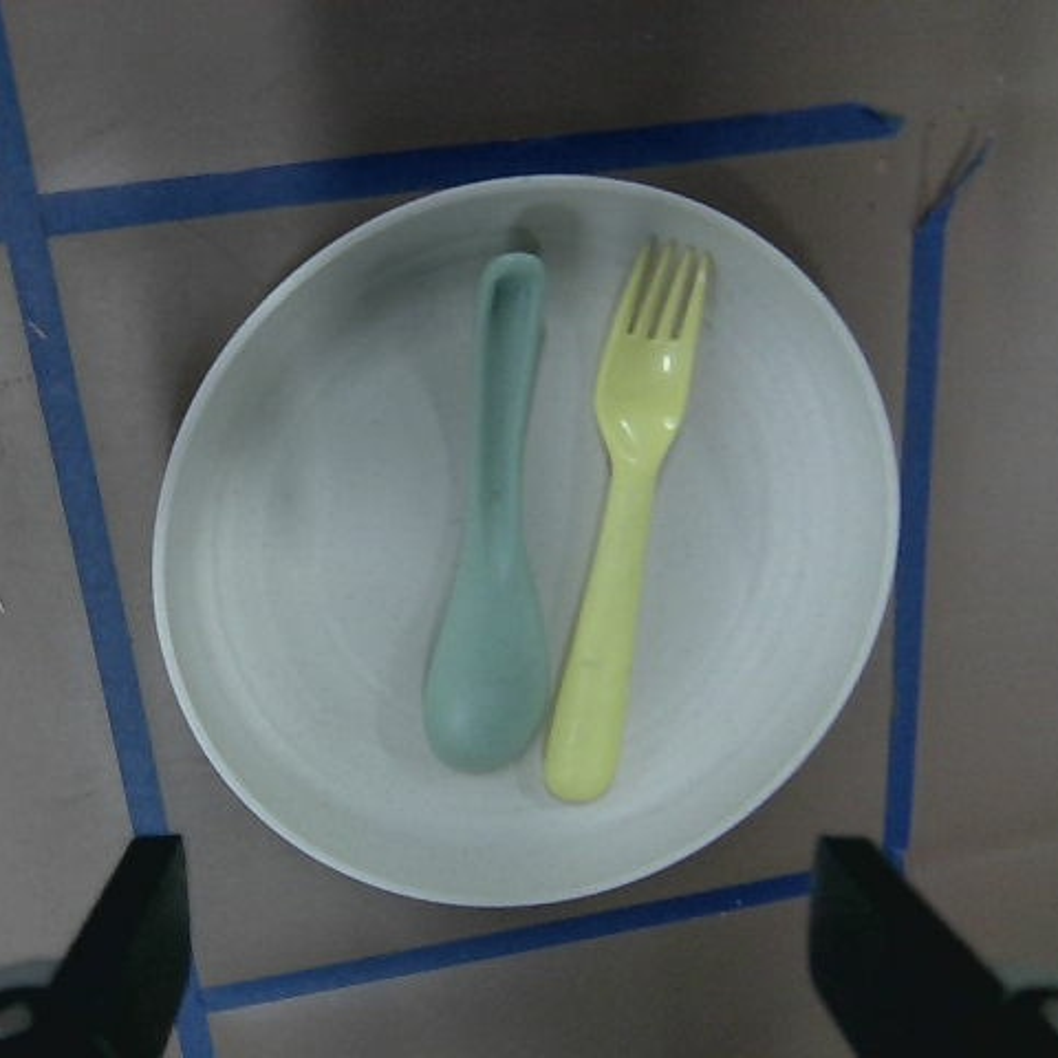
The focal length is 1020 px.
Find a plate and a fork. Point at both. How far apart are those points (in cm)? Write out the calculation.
Plate: pixel (309, 519), depth ~ 28.3 cm
Fork: pixel (646, 358), depth ~ 26.7 cm
Gap across the image ~ 9.9 cm
Depth gap = 28.3 - 26.7 = 1.6 cm
Straight-line distance = sqrt(gap across the image**2 + depth gap**2) = sqrt(9.9**2 + 1.6**2) = 10.0 cm
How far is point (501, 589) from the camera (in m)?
0.292
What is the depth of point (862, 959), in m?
0.129
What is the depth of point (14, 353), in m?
0.260
